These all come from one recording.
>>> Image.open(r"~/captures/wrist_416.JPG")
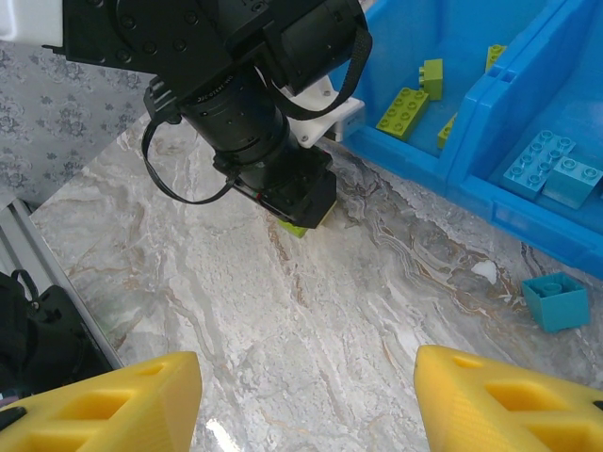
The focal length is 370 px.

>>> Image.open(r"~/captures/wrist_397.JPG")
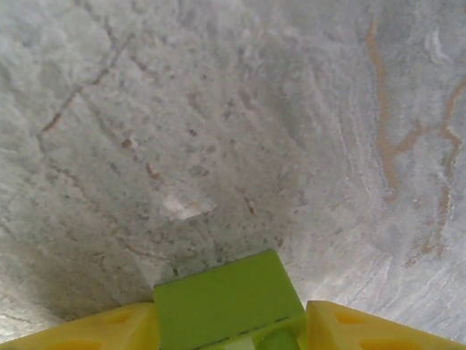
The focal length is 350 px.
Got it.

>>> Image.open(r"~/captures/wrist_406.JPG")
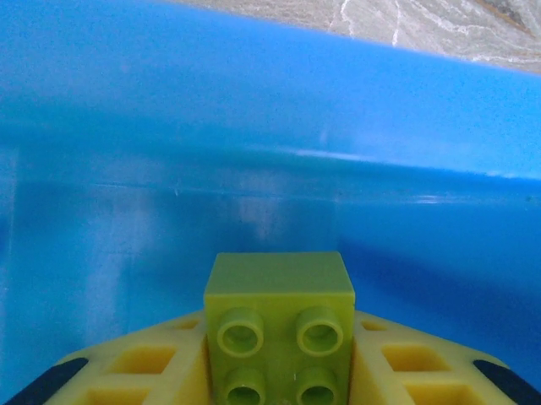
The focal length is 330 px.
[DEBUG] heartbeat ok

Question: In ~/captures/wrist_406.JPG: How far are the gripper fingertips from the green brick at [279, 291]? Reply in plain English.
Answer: The gap is 2.7 cm.

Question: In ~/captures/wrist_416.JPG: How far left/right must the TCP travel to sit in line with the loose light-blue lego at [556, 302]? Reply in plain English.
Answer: It comes to 18.5 cm to the right.

